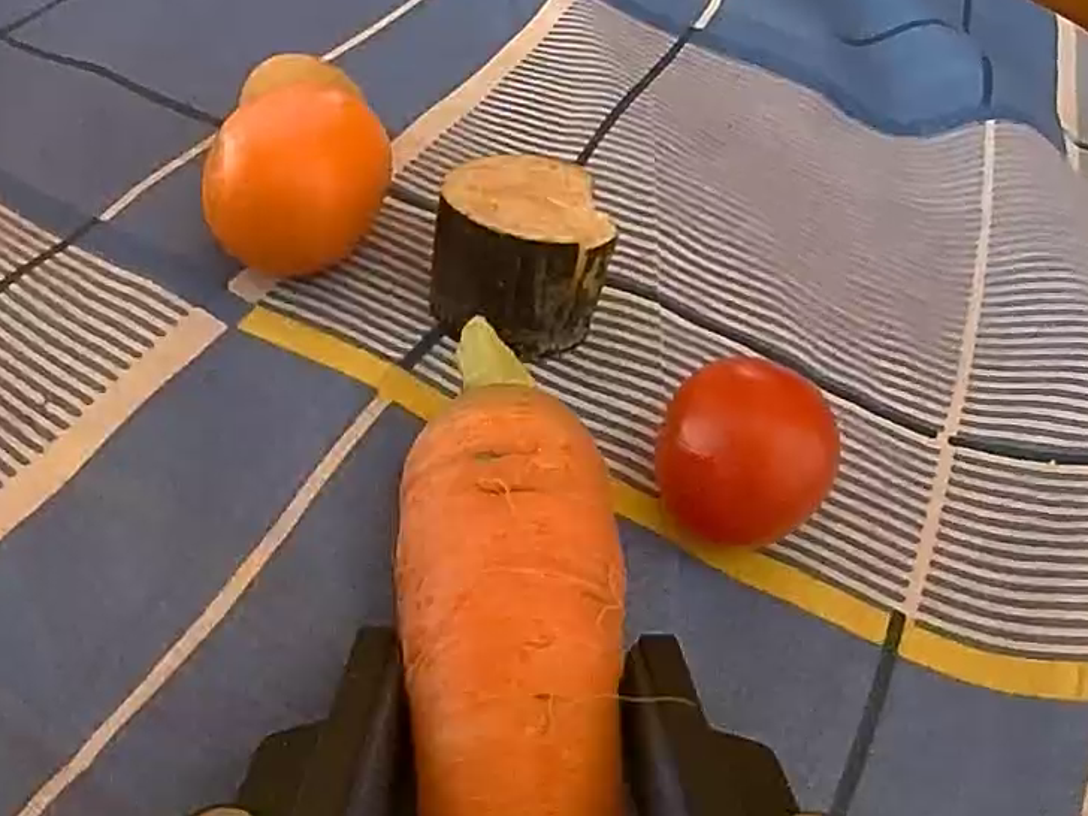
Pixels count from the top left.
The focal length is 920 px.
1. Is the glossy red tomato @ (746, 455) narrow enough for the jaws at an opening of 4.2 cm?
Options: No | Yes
Yes
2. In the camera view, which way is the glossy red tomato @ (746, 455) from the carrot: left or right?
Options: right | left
right
